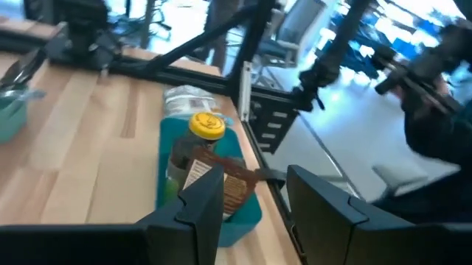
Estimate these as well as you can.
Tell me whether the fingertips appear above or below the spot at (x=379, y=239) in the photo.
In the photo, the fingertips are above the spot at (x=379, y=239).
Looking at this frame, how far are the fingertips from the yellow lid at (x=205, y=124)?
That's about 21.8cm.
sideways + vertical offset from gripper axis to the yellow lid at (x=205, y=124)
Aligning the claw with the yellow lid at (x=205, y=124) in gripper coordinates takes 5.4cm to the left and 4.0cm down.
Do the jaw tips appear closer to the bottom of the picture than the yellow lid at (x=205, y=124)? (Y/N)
Y.
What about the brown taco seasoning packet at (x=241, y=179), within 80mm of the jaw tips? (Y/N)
N
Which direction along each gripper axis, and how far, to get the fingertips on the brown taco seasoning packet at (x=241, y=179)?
Shift 0.6cm to the left, 8.0cm down and 13.4cm forward.
